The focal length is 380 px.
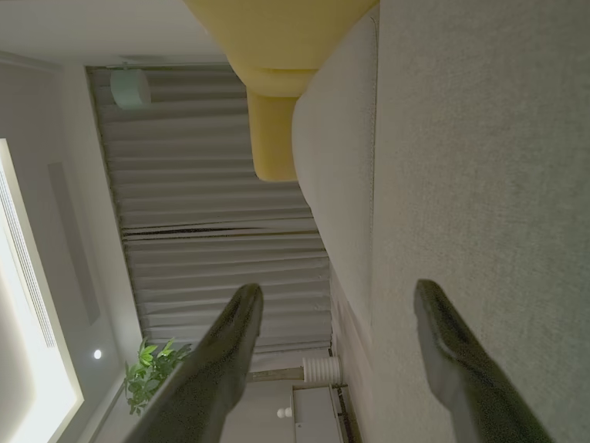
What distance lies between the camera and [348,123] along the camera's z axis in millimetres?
647

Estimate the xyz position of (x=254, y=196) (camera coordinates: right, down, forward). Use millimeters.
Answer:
(-375, -232, 3755)

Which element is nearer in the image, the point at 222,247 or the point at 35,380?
the point at 35,380

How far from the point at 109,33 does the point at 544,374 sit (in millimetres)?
2686

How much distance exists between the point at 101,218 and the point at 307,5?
357.7 centimetres

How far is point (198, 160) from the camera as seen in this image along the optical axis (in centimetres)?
367.6

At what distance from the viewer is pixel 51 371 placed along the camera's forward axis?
291.2 cm

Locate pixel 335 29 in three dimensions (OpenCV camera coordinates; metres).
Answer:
(0.086, -0.389, 0.815)

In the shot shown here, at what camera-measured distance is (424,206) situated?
24.6 cm

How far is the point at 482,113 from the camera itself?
0.584 ft

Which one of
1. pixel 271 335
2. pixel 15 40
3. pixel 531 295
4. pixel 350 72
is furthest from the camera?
pixel 271 335

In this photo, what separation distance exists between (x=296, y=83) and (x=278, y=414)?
2657 millimetres

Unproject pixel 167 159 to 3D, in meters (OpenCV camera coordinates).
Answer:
(-1.144, -0.553, 3.675)

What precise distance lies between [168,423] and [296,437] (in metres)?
2.905

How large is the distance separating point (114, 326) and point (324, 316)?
2152 mm

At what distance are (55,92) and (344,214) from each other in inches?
144.22

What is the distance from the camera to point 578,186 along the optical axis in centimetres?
12.3

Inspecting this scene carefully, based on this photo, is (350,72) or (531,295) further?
(350,72)

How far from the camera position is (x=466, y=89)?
0.191 m

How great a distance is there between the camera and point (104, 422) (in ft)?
10.919

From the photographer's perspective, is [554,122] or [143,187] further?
[143,187]

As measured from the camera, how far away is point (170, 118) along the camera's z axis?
141.18 inches

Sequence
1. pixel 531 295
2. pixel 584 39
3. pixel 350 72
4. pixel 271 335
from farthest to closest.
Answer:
pixel 271 335
pixel 350 72
pixel 531 295
pixel 584 39
